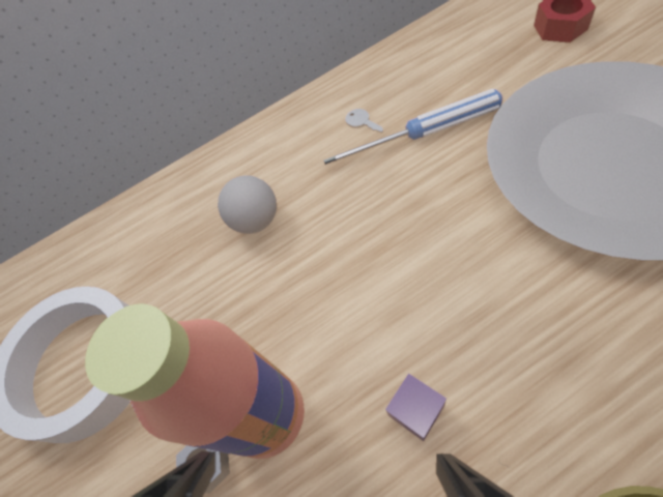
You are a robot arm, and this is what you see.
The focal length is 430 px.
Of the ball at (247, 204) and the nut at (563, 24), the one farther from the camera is the nut.
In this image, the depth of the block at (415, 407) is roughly 22.3 cm.
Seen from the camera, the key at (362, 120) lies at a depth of 35.9 cm.
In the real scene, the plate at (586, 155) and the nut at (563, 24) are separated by 13.0 cm, point to point.
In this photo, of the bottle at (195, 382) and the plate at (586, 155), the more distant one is the plate.
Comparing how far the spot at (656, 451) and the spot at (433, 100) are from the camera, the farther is the spot at (433, 100).
